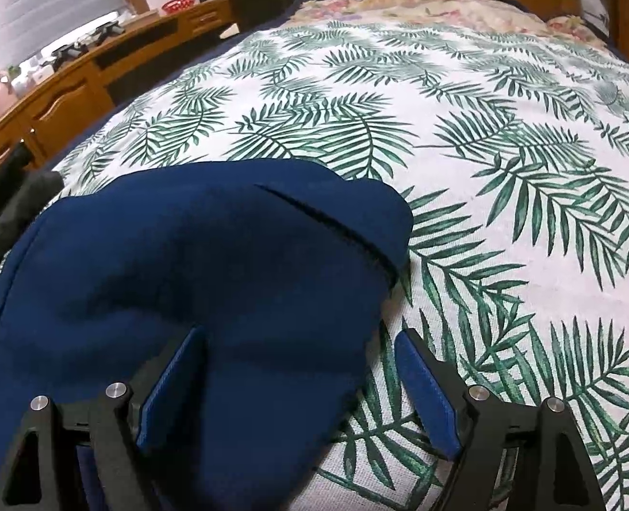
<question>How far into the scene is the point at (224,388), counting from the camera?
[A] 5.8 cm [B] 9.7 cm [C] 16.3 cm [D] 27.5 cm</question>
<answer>B</answer>
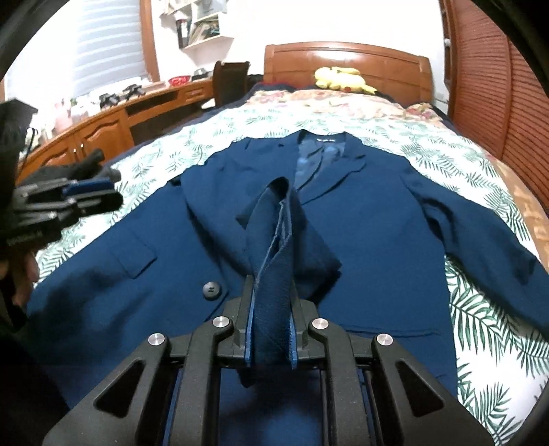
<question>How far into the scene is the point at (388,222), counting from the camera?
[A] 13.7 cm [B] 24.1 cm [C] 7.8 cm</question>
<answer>B</answer>
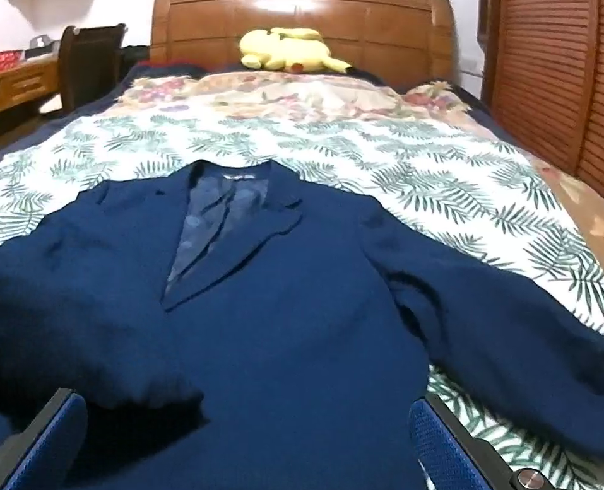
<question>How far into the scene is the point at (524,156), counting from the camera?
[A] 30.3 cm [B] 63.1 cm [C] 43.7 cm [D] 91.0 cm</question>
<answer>B</answer>
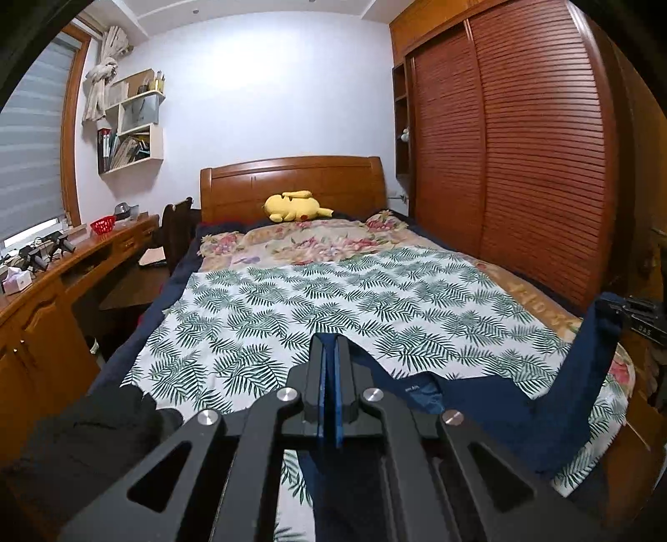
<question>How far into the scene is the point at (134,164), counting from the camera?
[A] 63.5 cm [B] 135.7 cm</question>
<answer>B</answer>
